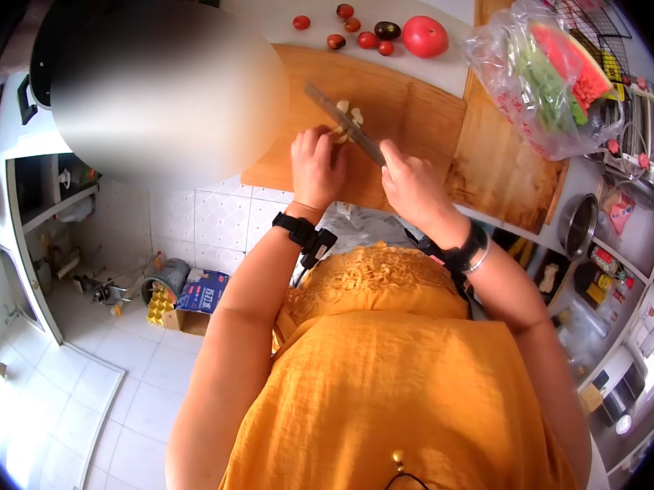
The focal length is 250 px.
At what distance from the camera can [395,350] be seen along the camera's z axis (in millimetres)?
186

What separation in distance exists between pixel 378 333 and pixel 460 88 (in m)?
0.442

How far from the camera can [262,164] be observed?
394mm

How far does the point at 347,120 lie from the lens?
0.357 meters

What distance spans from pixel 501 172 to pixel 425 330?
422 mm

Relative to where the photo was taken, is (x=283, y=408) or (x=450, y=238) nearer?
(x=283, y=408)

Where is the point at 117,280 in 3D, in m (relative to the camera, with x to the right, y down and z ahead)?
(-1.133, 0.184, 1.000)

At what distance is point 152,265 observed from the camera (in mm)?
1152

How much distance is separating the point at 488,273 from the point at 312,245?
10.11 inches

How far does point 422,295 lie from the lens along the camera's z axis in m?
0.291

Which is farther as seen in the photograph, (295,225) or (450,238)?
(295,225)

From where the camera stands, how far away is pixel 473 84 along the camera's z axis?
0.336 m

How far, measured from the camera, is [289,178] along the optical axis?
15.54 inches

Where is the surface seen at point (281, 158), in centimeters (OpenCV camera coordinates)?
(-7.3, -14.2, 39.2)

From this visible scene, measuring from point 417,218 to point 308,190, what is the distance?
0.159 m

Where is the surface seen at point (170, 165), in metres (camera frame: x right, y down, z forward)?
(-0.773, -0.402, 1.027)

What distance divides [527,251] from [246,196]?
142.2 centimetres

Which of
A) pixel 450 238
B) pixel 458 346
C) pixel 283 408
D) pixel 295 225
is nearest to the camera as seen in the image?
pixel 283 408

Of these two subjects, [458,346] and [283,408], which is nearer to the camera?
[283,408]

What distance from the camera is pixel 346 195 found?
432 mm

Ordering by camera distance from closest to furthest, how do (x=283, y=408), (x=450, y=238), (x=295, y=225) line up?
(x=283, y=408)
(x=450, y=238)
(x=295, y=225)

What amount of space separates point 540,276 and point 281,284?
0.884 metres

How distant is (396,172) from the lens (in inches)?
10.87
